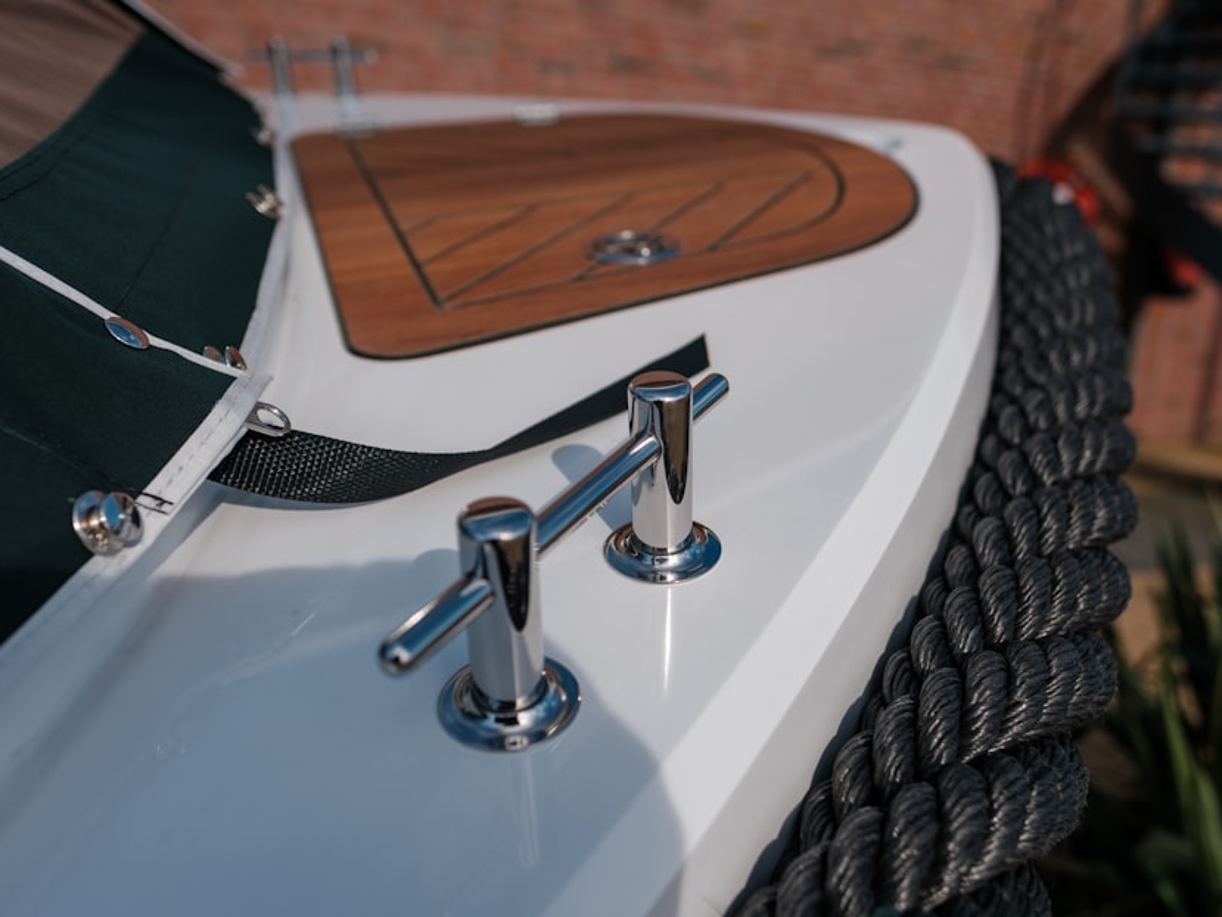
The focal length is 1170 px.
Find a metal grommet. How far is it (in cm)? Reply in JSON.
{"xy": [633, 248], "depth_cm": 72.1}
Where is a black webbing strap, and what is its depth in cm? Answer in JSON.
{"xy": [409, 469], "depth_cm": 49.9}
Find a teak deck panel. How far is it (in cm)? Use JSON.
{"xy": [554, 199], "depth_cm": 83.9}
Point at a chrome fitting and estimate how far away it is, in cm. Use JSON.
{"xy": [497, 636], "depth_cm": 38.6}
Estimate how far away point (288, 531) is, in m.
0.50
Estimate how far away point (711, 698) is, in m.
0.42
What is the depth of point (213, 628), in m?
0.45
